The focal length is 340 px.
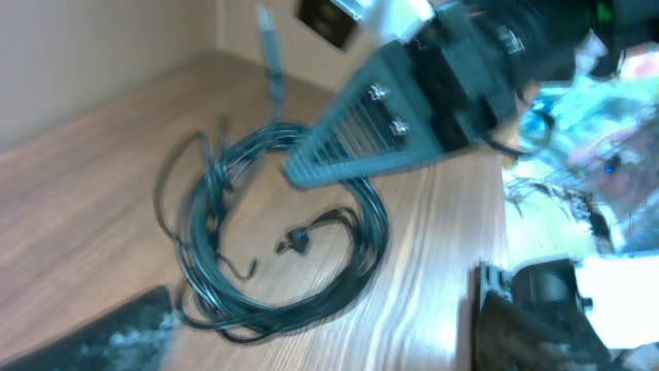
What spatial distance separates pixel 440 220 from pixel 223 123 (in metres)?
0.461

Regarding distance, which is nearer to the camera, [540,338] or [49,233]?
[540,338]

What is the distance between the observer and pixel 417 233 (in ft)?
1.842

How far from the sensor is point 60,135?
55.6cm

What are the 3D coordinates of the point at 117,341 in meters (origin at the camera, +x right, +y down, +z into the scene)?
(-0.044, 0.032, 0.068)

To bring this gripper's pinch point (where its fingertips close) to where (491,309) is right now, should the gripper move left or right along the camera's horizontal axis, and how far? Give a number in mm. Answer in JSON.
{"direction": "right", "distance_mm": 43}

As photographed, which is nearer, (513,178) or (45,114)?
(45,114)

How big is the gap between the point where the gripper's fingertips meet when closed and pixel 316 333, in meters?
0.339

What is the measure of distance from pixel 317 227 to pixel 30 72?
50.8cm

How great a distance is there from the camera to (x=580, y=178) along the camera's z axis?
7.531 ft

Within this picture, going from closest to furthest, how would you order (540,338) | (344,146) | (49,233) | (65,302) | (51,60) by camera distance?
(540,338) < (344,146) < (65,302) < (49,233) < (51,60)

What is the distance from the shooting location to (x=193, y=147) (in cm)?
60.2

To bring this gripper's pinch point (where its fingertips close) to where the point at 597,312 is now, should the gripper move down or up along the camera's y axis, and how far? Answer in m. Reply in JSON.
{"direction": "down", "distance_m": 0.073}

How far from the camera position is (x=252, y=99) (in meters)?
0.769

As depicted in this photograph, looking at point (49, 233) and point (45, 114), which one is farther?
point (45, 114)

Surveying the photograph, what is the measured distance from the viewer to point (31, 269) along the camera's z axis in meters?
0.387

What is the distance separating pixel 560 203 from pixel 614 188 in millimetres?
320

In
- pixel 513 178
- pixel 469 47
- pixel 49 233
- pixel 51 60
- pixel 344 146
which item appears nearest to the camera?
pixel 469 47

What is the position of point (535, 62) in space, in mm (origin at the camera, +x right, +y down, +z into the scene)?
(117, -70, 187)

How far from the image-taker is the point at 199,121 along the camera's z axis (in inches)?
26.11

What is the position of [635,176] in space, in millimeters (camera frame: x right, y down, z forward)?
(1941, -62, 2095)

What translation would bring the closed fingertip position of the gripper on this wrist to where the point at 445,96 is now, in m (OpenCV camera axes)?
(0.056, -0.077, 0.065)

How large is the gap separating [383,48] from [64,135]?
0.615 m

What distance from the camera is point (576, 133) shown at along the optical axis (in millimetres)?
2152

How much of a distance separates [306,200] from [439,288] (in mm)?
248

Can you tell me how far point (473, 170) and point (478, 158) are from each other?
0.061 meters

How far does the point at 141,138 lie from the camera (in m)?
0.592
